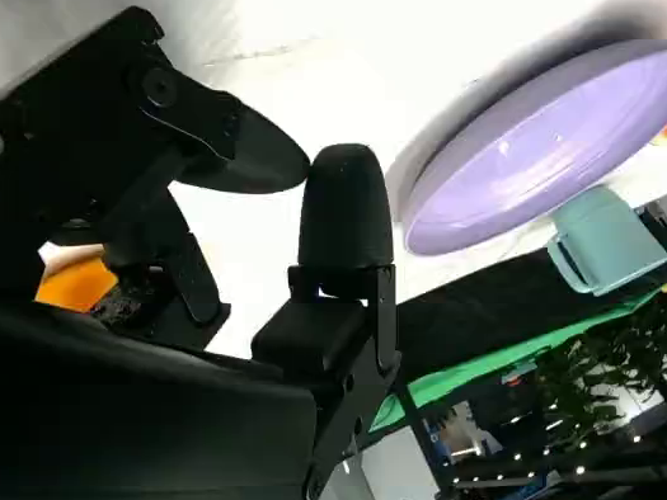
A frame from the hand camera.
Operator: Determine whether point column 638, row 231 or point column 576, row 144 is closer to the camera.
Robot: point column 576, row 144
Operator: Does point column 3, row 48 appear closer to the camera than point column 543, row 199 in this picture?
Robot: yes
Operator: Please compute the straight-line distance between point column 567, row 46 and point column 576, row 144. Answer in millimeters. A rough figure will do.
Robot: 123 mm
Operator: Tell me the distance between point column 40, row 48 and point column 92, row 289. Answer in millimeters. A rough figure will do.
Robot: 116 mm
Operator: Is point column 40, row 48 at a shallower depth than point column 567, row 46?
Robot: yes
